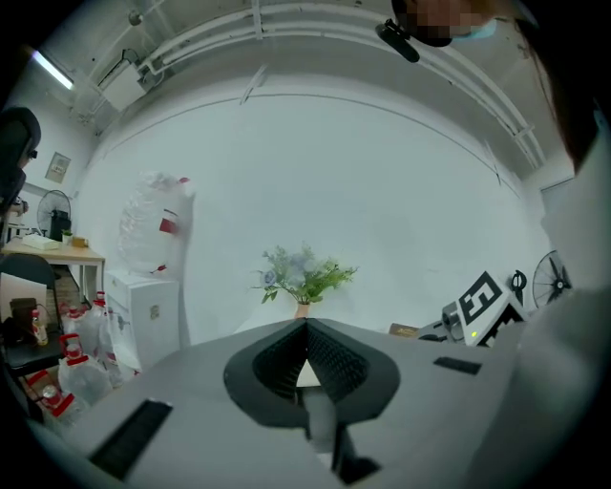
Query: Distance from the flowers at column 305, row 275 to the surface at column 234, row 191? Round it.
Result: 58 centimetres
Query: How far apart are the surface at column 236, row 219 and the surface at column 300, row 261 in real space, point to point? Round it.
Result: 43 centimetres
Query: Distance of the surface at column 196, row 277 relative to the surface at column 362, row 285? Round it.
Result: 82 centimetres
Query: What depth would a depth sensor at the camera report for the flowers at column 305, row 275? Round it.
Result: 42 centimetres
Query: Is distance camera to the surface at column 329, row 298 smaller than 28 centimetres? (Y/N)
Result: N
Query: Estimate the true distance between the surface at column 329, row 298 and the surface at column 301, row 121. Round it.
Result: 102 centimetres
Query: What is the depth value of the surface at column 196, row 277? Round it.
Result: 63 centimetres
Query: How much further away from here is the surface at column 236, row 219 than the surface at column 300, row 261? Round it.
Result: 22 centimetres
